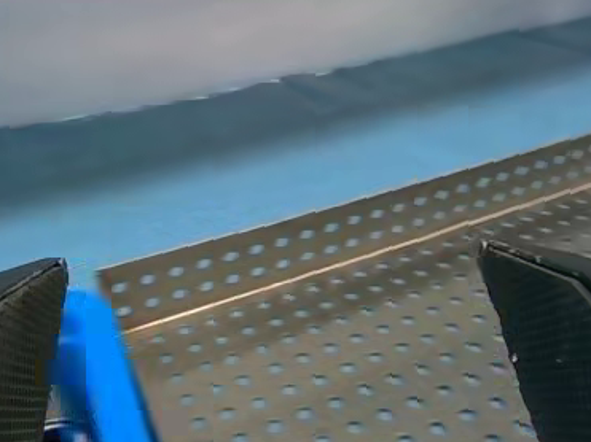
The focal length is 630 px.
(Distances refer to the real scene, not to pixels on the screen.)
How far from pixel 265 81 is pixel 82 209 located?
0.30 metres

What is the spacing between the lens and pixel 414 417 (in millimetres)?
287

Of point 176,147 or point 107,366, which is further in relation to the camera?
point 176,147

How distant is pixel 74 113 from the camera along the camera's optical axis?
1.920 feet

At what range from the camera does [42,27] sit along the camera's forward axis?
0.53m

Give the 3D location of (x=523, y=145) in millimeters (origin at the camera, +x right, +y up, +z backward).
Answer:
(181, 62, -526)

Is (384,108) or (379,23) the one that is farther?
(379,23)

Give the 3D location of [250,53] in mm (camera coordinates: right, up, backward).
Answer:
(-48, 177, -650)

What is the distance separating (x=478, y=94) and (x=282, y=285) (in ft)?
1.12

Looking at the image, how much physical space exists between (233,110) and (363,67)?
0.17m

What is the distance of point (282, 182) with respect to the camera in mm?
472

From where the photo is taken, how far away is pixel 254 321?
1.123ft

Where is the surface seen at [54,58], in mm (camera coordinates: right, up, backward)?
(-223, 152, -550)

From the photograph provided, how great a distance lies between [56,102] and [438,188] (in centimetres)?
37.4

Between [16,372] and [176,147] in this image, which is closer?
[16,372]

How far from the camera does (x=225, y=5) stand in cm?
60.7

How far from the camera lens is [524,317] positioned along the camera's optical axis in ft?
0.32

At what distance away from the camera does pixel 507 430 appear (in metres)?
0.28

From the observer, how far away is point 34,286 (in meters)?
0.09

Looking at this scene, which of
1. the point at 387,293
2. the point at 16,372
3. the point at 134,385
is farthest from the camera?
the point at 387,293

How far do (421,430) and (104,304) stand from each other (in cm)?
14.6

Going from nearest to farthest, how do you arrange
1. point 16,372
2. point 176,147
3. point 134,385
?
point 16,372
point 134,385
point 176,147

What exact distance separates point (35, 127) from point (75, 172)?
114 millimetres
